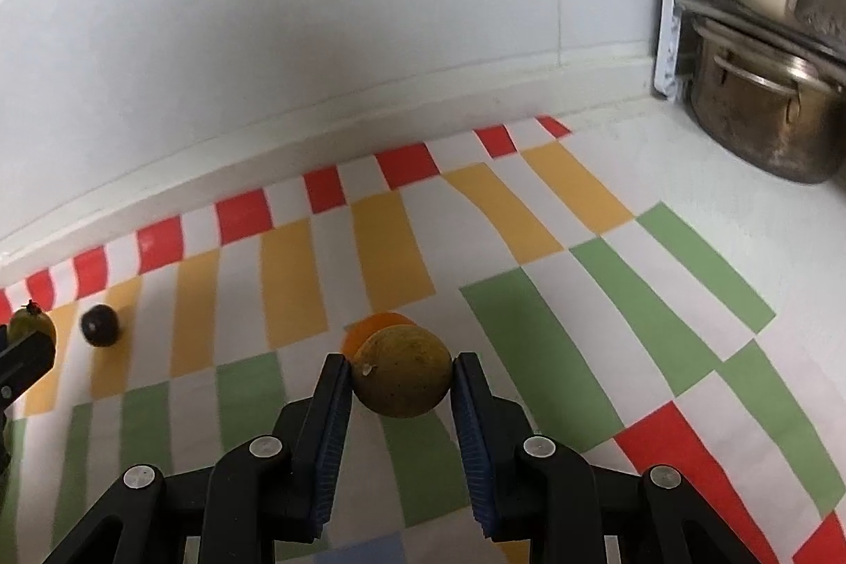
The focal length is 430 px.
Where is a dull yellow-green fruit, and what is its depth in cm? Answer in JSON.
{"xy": [403, 367], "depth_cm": 11.0}
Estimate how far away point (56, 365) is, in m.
0.235
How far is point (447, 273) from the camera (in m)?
0.254
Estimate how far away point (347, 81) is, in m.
0.317
